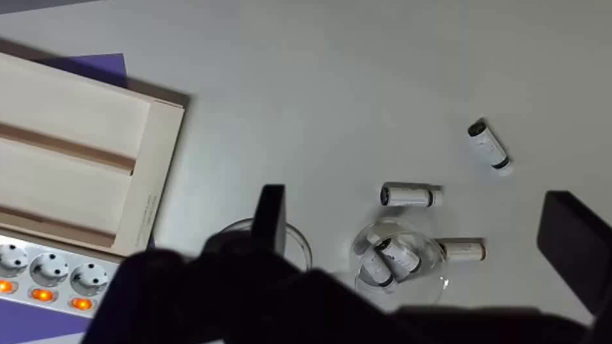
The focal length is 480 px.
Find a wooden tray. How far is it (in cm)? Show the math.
Pixel: (45, 166)
Edge pixels: (4, 227), (47, 67)
Apparent size = sqrt((47 - 4)**2 + (227 - 67)**2) = 166 px
Actual size ~ 18.2 cm
Distance from the camera = focal length * actual size / apparent size = 480 * 18.2 / 166 = 52.6 cm
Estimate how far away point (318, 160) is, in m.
0.597
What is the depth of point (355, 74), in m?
0.583
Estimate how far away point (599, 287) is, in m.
0.128
